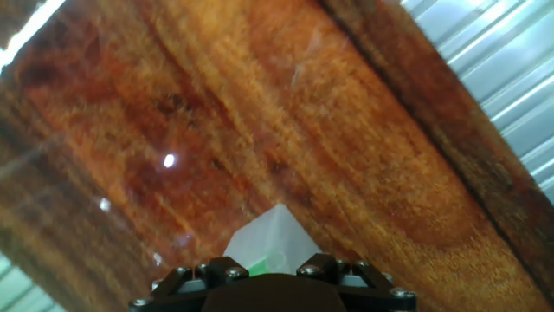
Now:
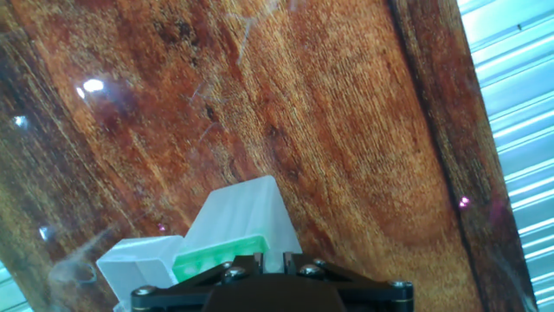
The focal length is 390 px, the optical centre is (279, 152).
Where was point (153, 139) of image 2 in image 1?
[176, 196]
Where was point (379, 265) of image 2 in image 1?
[418, 273]
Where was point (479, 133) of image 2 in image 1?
[475, 120]
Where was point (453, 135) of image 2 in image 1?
[449, 129]
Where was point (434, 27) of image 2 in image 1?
[393, 36]
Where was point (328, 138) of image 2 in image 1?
[328, 160]
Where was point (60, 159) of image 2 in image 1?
[106, 231]
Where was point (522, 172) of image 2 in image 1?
[537, 150]
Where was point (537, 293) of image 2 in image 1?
out of view
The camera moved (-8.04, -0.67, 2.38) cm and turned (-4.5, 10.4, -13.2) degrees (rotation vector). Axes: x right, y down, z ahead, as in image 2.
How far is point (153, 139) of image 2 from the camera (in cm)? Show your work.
Same point in image 1: (176, 196)
Lens distortion: small
With the camera's turn undone = (176, 196) rotated by (4.5, -10.4, 13.2) degrees = (92, 133)
Disparity in x = 92 - 153 = -61 px
Pixels from centre = 92 - 279 = -187 px
Depth = (focal length × move right - pixels from centre × move ahead) / disparity = (390 × (-8.04) - (-187) × 2.38) / (-61) = (-3135.6 - (-445.06)) / (-61) = -2690.54 / (-61) = 44.1 cm
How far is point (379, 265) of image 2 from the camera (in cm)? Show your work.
Same point in image 1: (418, 273)
Lens distortion: small
With the camera's turn undone = (418, 273) rotated by (4.5, -10.4, 13.2) degrees = (315, 255)
Disparity in x = 315 - 379 = -64 px
Pixels from centre = 315 - 279 = 36 px
Depth = (focal length × move right - pixels from centre × move ahead) / disparity = (390 × (-8.04) - 36 × 2.38) / (-64) = (-3135.6 - 85.68) / (-64) = -3221.28 / (-64) = 50.3 cm
